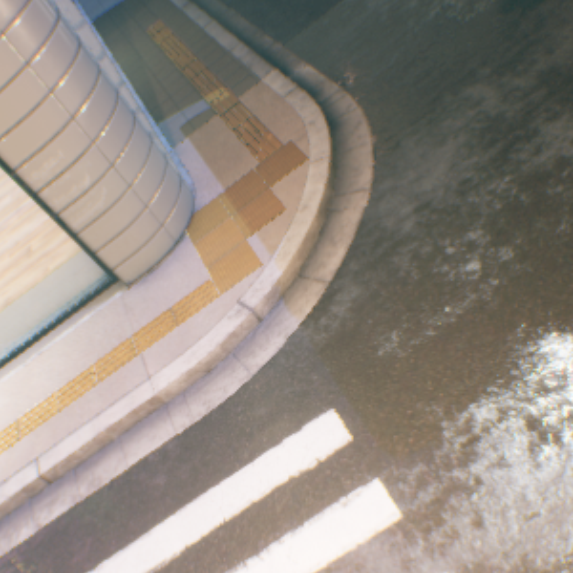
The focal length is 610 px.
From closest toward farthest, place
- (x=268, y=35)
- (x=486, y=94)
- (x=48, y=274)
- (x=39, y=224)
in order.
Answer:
1. (x=486, y=94)
2. (x=48, y=274)
3. (x=39, y=224)
4. (x=268, y=35)

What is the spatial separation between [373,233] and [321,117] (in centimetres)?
189

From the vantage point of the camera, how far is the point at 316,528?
410 cm

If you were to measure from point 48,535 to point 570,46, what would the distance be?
6.58m

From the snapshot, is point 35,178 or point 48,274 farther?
point 48,274

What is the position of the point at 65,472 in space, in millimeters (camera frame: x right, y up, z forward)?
(-2109, -1784, 5509)

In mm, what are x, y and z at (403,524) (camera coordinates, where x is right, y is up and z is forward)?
(762, -1563, 3857)

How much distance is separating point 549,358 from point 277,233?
111 inches

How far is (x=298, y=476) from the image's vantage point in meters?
4.43

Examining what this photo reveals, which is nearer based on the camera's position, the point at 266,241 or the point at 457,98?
the point at 266,241

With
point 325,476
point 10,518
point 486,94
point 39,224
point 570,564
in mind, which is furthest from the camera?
point 39,224

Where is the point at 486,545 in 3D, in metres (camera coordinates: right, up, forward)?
(1.19, -1.57, 3.56)

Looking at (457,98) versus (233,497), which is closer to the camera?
(233,497)

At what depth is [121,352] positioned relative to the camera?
6.02 m

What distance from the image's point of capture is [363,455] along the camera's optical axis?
4315mm

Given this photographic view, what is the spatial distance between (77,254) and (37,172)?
7.25 feet

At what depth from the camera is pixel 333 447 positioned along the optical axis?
4470mm

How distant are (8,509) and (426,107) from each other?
5.76m

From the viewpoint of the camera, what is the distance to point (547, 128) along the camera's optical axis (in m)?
5.65

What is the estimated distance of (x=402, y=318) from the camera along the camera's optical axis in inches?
197

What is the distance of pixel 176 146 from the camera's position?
27.2 feet

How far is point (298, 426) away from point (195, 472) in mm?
970

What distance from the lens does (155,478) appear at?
198 inches
